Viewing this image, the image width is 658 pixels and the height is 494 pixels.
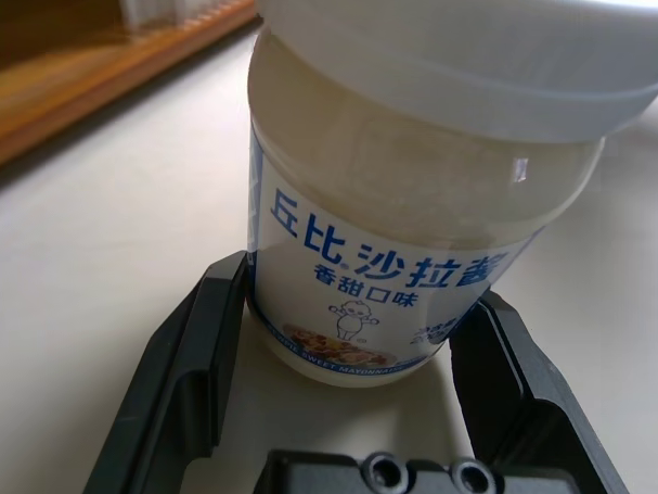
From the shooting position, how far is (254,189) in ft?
0.25

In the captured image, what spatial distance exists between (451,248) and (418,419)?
0.06 m

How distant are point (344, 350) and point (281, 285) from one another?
0.064ft

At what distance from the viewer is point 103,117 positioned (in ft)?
0.61

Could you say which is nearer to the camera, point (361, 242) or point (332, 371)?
point (361, 242)

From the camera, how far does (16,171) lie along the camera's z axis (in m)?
0.16

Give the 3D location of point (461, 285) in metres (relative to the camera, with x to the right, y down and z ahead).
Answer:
(0.022, 0.006, 0.071)

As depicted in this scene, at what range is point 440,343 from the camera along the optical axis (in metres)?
0.09

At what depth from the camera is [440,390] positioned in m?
0.11

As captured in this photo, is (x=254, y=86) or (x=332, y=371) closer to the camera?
(x=254, y=86)

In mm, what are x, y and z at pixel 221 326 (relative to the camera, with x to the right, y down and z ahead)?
(-20, 15, 78)

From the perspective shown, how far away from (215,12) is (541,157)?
229 mm

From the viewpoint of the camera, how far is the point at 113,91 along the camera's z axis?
0.606ft

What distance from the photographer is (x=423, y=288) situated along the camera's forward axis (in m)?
0.07

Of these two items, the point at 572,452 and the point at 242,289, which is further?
the point at 242,289

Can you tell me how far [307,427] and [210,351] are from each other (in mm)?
43

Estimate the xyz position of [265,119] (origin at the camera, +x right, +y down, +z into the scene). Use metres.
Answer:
(-0.010, -0.019, 0.064)

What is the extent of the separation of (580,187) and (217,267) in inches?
2.77

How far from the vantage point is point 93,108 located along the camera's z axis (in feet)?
0.59

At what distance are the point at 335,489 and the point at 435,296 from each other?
3.3cm

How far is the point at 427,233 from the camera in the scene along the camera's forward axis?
0.06 m
